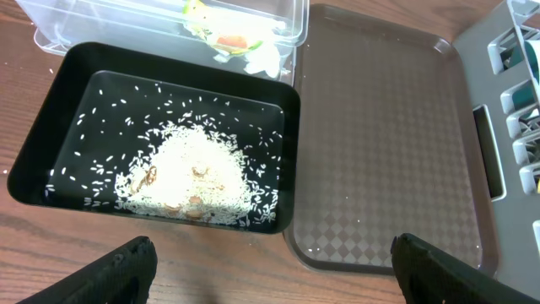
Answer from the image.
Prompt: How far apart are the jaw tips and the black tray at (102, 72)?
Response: Something like 0.350 m.

